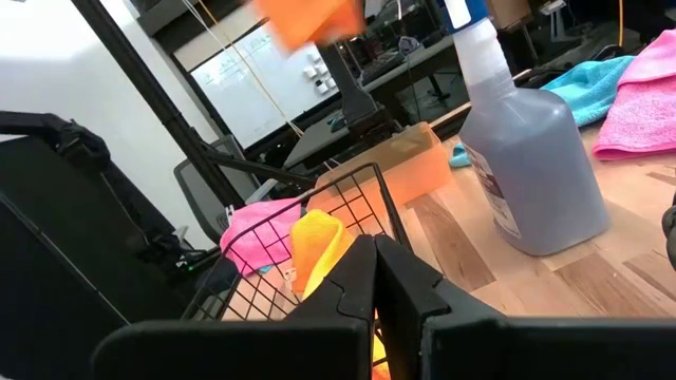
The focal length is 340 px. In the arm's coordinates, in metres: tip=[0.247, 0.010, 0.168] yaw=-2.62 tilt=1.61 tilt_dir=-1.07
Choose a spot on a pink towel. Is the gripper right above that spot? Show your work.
Pink towel: pixel (637, 133)
Where the gripper would land: below the image
Error right in the image ≈ 0.272 m
Error up in the image ≈ 0.279 m
Image right, in the arm's axes = (cos(yaw), sin(yaw)) = (cos(-2.62), sin(-2.62)) = (-0.867, -0.498)
Image up, in the arm's axes = (-sin(yaw), cos(yaw)) = (0.498, -0.867)
Move = error right × image right + error up × image up = 0.272 × (-0.867, -0.498) + 0.279 × (0.498, -0.867) = (-0.097, -0.377) m
Target = tip + move = (0.247, 0.010) + (-0.097, -0.377) = (0.150, -0.367) m
Distance to move = √((-0.097)² + (-0.377)²) = 0.389 m
Lined up (within 0.02 m)? 0.389 ≥ 0.02, so no
